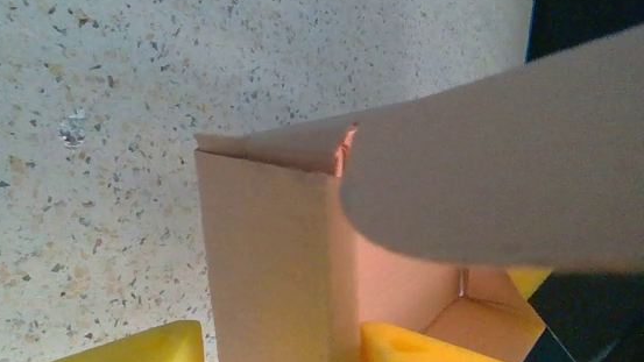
**The paper box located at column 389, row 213: how far above or below the gripper axis, as the wrist camera sees it, in centimetres? Roughly is fine. Say it as you would aloud.**
four centimetres up

**Left or right of the claw is the paper box?**
right

